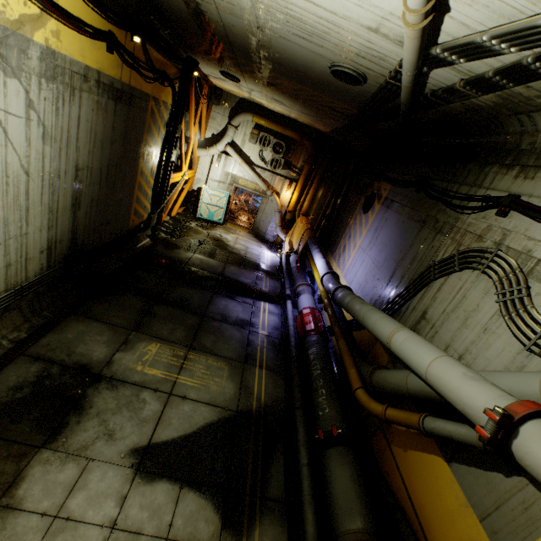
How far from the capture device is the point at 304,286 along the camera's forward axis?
451 inches

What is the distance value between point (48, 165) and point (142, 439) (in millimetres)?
5494

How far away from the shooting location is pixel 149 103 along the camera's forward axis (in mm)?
8289

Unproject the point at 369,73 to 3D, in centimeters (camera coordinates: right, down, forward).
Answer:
(194, -387, 530)

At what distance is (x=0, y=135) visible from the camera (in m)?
4.20

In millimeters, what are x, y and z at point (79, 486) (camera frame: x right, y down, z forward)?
(-2787, 3158, 3955)

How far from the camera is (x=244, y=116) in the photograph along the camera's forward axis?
14.9m

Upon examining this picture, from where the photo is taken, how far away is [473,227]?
205 inches

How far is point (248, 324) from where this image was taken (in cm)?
895

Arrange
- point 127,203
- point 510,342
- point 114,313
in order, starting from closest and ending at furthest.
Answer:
point 510,342 → point 114,313 → point 127,203

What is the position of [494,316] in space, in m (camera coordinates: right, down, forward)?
(3.52, 0.73, 4.26)

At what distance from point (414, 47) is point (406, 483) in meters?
6.71

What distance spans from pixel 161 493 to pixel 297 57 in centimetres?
867

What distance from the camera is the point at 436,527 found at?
4039 millimetres

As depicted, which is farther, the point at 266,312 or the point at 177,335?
the point at 266,312

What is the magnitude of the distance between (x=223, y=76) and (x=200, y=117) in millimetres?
5274

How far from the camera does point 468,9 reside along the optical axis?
2822mm

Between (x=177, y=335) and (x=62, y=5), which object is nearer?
(x=62, y=5)

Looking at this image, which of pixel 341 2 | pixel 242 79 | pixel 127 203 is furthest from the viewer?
pixel 242 79

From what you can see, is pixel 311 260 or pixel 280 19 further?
pixel 311 260

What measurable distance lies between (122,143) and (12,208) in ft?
12.1

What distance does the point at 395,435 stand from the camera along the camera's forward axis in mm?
5391

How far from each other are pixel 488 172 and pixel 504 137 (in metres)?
0.64
